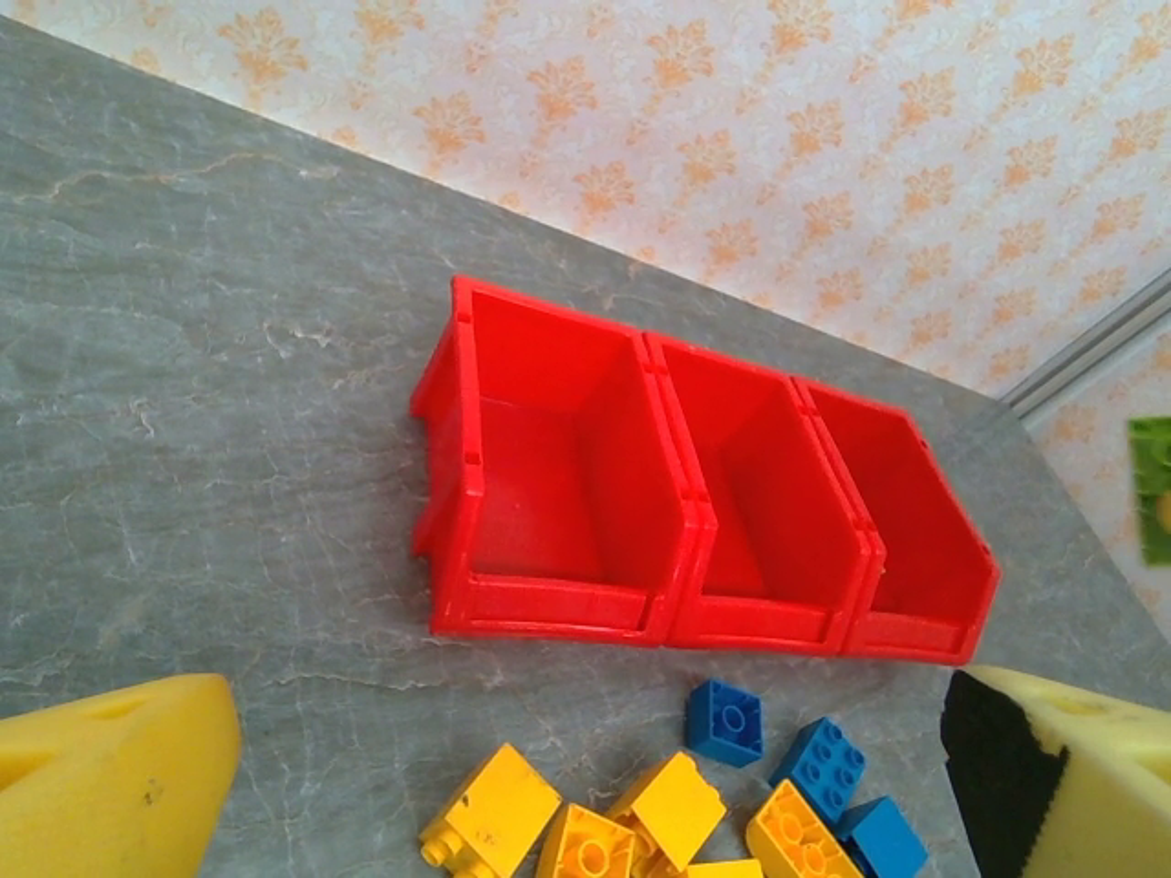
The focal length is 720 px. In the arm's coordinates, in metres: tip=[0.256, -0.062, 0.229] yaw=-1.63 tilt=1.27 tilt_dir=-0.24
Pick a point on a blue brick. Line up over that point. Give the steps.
Blue brick: pixel (875, 833)
Where the gripper would land: below the picture
Offset right in the picture ≈ 0.262 m
Offset up in the picture ≈ 0.065 m
Picture right, in the arm's axes = (cos(yaw), sin(yaw)) = (cos(-1.63), sin(-1.63)) = (-0.059, -0.998)
Picture up, in the arm's axes = (-sin(yaw), cos(yaw)) = (0.998, -0.059)
Move = offset right × picture right + offset up × picture up = 0.262 × (-0.059, -0.998) + 0.065 × (0.998, -0.059) = (0.049, -0.265) m
Goal = tip + move = (0.256, -0.062) + (0.049, -0.265) = (0.305, -0.327) m
Distance to move = √(0.049² + (-0.265)²) = 0.269 m
Lined up already (within 0.02 m)? 0.269 ≥ 0.02, so no
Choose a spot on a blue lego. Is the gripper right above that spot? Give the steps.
Blue lego: pixel (721, 712)
Where the gripper would land: below the picture
Offset right in the picture ≈ 0.186 m
Offset up in the picture ≈ 0.113 m
Picture right, in the arm's axes = (cos(yaw), sin(yaw)) = (cos(-1.63), sin(-1.63)) = (-0.059, -0.998)
Picture up, in the arm's axes = (-sin(yaw), cos(yaw)) = (0.998, -0.059)
Move = offset right × picture right + offset up × picture up = 0.186 × (-0.059, -0.998) + 0.113 × (0.998, -0.059) = (0.102, -0.192) m
Goal = tip + move = (0.256, -0.062) + (0.102, -0.192) = (0.358, -0.254) m
Distance to move = √(0.102² + (-0.192)²) = 0.217 m
Lined up (within 0.02 m)? 0.217 ≥ 0.02, so no
